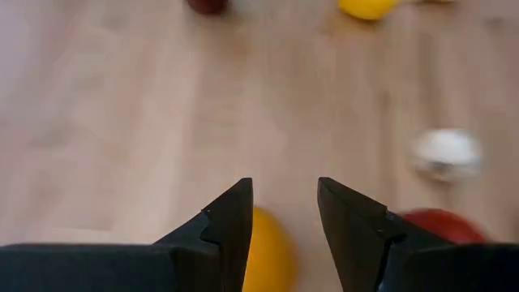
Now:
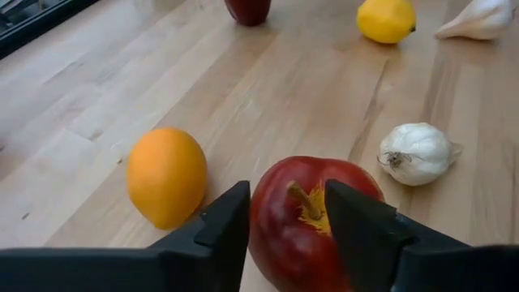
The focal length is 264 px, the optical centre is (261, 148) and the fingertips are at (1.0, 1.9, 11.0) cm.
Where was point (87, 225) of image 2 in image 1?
out of view
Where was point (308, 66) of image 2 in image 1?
[305, 60]
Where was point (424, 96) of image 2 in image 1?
[419, 83]
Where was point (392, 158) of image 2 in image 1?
[436, 166]
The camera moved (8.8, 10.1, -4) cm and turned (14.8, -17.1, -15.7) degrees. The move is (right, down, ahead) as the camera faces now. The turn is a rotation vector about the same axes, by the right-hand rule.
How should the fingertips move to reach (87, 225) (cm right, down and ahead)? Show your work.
In image 1: out of view, so can't triangulate
Estimated depth ≈ 21.1 cm
Right of the camera ≈ -14.1 cm
Down from the camera ≈ 6.2 cm
Offset = (right, down, depth) - fingertips = (-14.1, 6.2, 21.1) - (1.0, 1.9, 11.0) = (-15.1, 4.3, 10.1) cm
Between the fingers? no
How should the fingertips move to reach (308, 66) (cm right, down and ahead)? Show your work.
In image 1: (305, 60)
Lens distortion: small
With the camera's turn undone = (305, 60) rotated by (-14.8, 17.1, 15.7) degrees = (403, 153)
Shift in x = 403 - 308 = 95 px
Pixels from centre = 403 - 261 = 142 px
Depth = (focal length * move right - pixels from centre * move ahead) / shift = (264 * 8.8 - 142 * (-4)) / 95 = (2323.2 - (-568)) / 95 = 2891.2 / 95 = 30.4 cm
Right of the camera ≈ 5.5 cm
Down from the camera ≈ -9.6 cm
Offset = (right, down, depth) - fingertips = (5.5, -9.6, 30.4) - (1.0, 1.9, 11.0) = (4.5, -11.5, 19.4) cm
Between the fingers? no
